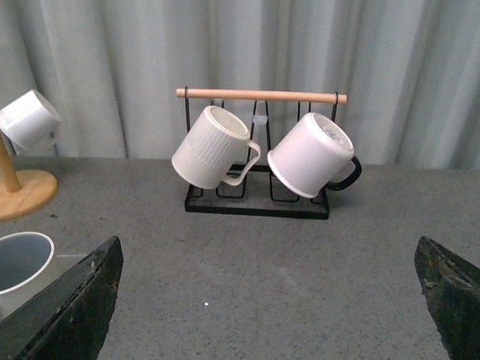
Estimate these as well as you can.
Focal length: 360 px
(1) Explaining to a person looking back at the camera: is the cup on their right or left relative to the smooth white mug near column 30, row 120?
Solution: left
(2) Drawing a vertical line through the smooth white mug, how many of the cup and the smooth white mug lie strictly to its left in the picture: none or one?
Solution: none
